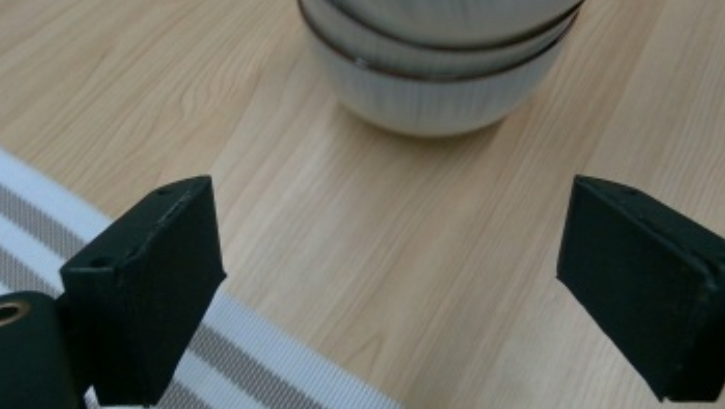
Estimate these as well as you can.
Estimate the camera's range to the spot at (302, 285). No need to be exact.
The spot at (302, 285) lies at roughly 7 inches from the camera.
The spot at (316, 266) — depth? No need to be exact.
In this image, the depth of the spot at (316, 266) is roughly 8 inches.
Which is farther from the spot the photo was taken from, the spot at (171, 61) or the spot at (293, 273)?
Comparing the spot at (171, 61) with the spot at (293, 273), the object at greater depth is the spot at (171, 61).
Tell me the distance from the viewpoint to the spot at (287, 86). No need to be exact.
From where the picture was taken, the spot at (287, 86) is about 10 inches away.
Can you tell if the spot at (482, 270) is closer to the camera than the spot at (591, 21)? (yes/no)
yes
